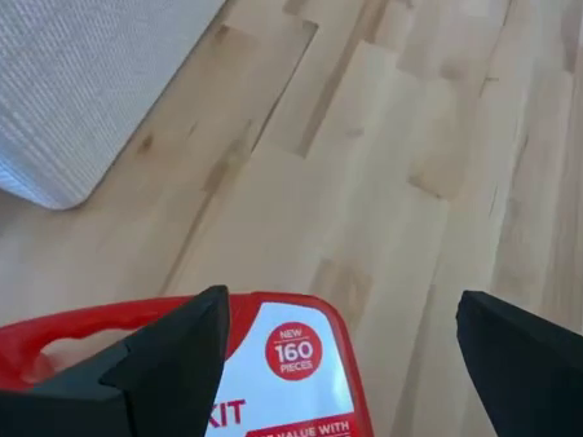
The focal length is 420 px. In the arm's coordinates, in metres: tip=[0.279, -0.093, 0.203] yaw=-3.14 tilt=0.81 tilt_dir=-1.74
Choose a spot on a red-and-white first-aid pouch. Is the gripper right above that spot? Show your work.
Red-and-white first-aid pouch: pixel (278, 363)
Going straight down, the gripper lands at: (282, 370)
Gap right in the picture ≈ -0.003 m
Gap up in the picture ≈ 0.003 m
Picture right, in the arm's axes = (cos(yaw), sin(yaw)) = (cos(-3.14), sin(-3.14)) = (-1.000, -0.002)
Picture up, in the arm's axes = (-sin(yaw), cos(yaw)) = (0.002, -1.000)
Move = gap right * picture right + gap up * picture up = -0.003 * (-1.000, -0.002) + 0.003 * (0.002, -1.000) = (0.003, -0.003) m
Target = tip + move = (0.279, -0.093) + (0.003, -0.003) = (0.282, -0.096) m
Distance to move = sqrt(0.003^2 + (-0.003)^2) = 0.004 m
Lined up (within 0.02 m)? 0.004 < 0.02, so yes
